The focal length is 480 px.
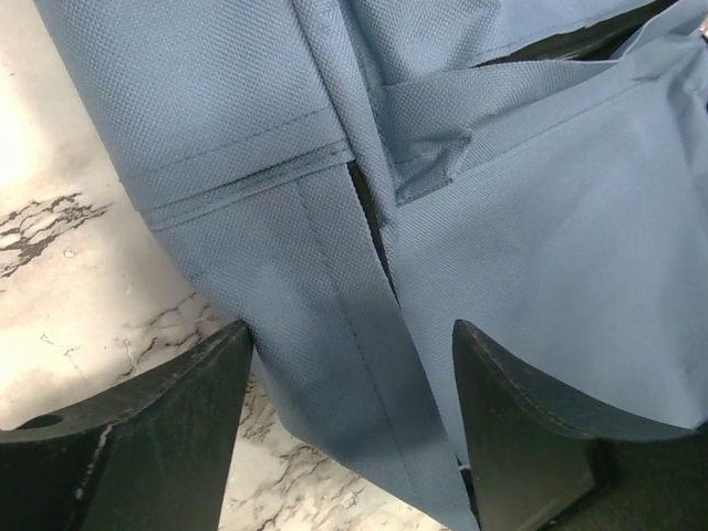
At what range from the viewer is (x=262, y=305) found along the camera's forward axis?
0.476 ft

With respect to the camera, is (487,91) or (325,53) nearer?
(325,53)

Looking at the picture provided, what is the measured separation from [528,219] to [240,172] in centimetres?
15.0

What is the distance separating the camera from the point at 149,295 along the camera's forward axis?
0.179m

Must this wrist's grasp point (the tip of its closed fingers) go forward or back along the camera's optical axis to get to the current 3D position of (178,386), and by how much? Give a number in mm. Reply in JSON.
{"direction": "back", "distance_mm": 55}

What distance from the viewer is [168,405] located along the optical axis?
0.290 ft

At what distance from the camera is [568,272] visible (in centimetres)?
24.5

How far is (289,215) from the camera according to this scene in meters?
0.140

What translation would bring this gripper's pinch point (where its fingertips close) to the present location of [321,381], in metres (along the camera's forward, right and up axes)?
(0.005, -0.010, -0.017)

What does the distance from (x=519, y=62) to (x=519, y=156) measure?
0.050 m

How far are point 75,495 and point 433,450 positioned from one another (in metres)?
0.130

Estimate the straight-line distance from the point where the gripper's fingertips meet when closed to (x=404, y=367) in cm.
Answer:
2.3

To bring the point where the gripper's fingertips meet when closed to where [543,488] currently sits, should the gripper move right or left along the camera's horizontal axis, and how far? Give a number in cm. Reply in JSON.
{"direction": "right", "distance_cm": 3.0}

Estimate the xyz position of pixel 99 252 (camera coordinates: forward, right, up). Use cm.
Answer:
(17.1, -8.9, 0.4)

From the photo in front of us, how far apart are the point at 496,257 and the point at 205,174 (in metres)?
0.139

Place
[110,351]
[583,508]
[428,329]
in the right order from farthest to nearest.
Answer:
1. [428,329]
2. [110,351]
3. [583,508]

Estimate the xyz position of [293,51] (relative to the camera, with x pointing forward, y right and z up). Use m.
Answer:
(0.131, -0.016, 0.058)

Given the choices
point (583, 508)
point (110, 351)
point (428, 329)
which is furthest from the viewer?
point (428, 329)

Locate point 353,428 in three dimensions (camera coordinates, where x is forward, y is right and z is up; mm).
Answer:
(161, 0, -55)

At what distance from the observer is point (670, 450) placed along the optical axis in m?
0.043

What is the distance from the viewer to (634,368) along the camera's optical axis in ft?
0.886

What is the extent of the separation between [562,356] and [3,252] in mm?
242

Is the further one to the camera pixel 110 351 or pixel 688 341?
pixel 688 341

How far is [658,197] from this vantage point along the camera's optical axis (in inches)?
11.19

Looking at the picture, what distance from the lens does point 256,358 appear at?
15.5 cm

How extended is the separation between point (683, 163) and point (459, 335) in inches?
10.27
